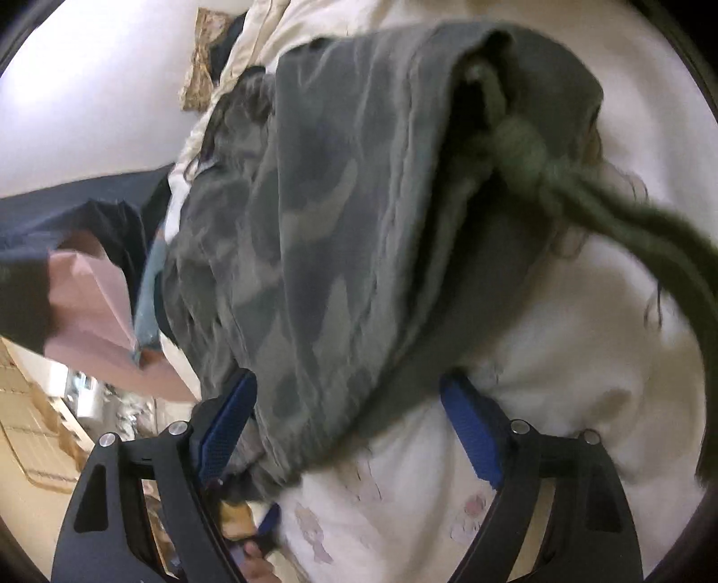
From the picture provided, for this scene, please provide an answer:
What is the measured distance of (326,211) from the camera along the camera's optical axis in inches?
4.84

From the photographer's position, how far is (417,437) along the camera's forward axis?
0.350ft

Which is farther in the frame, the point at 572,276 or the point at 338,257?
the point at 338,257

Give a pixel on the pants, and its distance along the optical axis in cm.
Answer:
(340, 233), 11.8 cm

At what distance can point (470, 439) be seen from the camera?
7.3cm

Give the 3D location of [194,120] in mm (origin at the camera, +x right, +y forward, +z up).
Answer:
(-779, 1035, 906)

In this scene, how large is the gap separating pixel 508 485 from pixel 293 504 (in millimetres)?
234

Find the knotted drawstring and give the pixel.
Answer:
(628, 233)

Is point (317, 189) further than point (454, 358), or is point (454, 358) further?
point (317, 189)

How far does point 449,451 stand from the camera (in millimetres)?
94

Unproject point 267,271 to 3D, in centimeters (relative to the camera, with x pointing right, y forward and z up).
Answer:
(-6.0, 19.9, 2.0)

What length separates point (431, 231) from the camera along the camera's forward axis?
75mm

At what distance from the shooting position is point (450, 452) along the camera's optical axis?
93 millimetres

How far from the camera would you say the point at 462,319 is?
0.283 ft

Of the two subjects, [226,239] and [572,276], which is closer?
[572,276]

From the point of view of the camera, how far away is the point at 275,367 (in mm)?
177

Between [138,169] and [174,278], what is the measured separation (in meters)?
1.201

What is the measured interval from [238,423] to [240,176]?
34.7cm

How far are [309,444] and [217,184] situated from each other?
14.56 inches
